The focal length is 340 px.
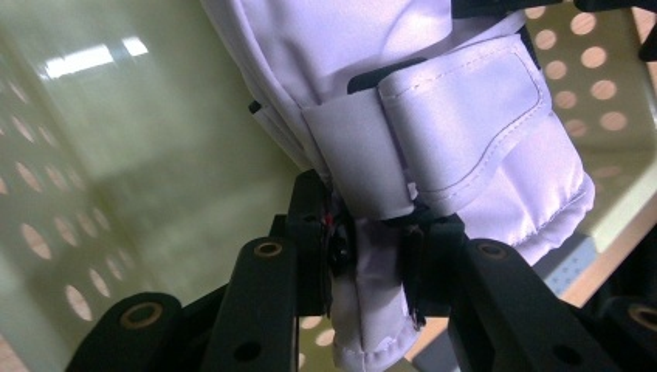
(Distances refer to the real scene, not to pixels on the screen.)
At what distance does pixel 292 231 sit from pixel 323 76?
3.5 cm

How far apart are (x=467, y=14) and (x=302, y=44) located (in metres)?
0.07

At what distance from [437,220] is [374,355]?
3.7cm

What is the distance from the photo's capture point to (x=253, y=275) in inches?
2.46

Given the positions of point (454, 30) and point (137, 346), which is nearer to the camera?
point (137, 346)

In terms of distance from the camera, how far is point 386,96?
0.07 metres

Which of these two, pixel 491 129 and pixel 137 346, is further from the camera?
pixel 491 129

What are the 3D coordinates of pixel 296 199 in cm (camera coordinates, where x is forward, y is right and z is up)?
(8.6, -0.8, -0.3)

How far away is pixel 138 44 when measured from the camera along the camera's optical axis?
0.16 meters

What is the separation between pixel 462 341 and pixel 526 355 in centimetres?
2.4

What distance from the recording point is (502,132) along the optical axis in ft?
0.27

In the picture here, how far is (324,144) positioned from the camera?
3.07 inches

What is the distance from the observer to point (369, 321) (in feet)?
0.27

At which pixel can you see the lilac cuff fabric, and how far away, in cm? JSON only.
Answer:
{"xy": [372, 303], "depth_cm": 8.3}

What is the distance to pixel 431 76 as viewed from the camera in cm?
7.1

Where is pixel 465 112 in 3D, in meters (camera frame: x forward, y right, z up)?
(0.076, 0.031, 0.017)

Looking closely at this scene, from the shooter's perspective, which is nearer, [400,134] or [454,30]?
[400,134]

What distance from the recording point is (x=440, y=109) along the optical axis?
0.07 m
